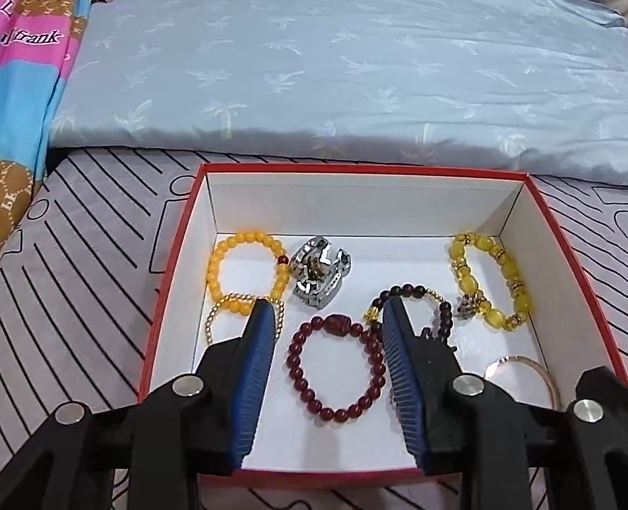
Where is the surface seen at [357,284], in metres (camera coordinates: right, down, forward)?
(0.029, 0.020, 0.271)

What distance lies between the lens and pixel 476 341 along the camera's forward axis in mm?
243

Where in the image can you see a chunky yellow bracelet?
(492, 282)

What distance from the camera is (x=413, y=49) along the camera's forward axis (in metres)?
0.463

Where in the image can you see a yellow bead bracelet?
[219,251]

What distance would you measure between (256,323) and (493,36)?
2.099 ft

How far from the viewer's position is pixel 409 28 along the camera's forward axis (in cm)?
52.0

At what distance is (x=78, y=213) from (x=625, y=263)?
1.557 ft

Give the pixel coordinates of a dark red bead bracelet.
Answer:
[333, 368]

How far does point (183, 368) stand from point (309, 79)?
308 mm

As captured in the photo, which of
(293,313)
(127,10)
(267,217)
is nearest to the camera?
(293,313)

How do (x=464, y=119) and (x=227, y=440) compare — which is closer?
(x=227, y=440)

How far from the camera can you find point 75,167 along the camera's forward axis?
338 mm

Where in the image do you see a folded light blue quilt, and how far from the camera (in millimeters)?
[360, 64], 418 millimeters

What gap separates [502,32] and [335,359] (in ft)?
2.058

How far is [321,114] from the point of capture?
345mm

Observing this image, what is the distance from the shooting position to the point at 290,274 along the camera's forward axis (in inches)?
10.77

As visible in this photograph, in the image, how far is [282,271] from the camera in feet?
0.887

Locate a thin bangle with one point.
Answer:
(528, 363)

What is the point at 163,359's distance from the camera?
179mm

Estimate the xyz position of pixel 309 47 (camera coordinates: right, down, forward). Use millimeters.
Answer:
(-6, -246, 441)

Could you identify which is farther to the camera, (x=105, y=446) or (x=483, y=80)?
(x=483, y=80)
